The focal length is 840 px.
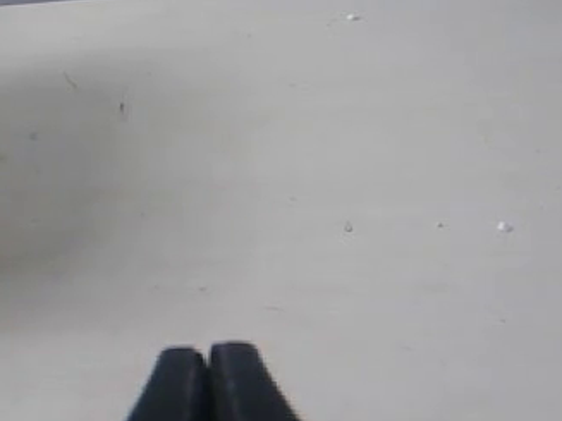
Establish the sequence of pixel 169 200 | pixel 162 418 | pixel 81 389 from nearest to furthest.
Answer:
pixel 162 418, pixel 81 389, pixel 169 200

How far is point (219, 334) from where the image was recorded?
13.80 inches

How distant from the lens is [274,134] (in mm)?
472

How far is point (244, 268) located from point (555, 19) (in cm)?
31.3

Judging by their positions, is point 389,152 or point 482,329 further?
point 389,152

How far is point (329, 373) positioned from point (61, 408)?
10.4cm

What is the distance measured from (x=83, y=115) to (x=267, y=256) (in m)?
0.173

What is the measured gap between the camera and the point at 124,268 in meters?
0.383

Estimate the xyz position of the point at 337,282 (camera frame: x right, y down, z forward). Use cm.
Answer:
(2.4, 3.1, 37.5)

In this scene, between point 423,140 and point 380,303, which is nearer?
point 380,303

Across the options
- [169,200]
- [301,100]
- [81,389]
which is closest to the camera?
[81,389]

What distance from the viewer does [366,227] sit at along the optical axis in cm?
40.5

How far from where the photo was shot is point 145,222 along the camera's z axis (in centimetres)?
40.9

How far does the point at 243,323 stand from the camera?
355 mm

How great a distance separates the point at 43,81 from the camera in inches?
20.90

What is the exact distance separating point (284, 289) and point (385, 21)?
0.277m

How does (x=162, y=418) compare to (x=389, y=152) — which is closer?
(x=162, y=418)

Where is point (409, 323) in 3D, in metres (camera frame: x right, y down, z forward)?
(0.052, 0.046, 0.357)

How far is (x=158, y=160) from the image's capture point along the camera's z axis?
0.454 m

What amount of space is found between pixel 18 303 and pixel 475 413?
194mm

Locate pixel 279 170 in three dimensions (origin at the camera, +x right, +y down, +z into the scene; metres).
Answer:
(-0.001, -0.021, 0.443)

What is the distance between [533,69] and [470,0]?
103 mm

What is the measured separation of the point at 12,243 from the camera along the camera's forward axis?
0.399m
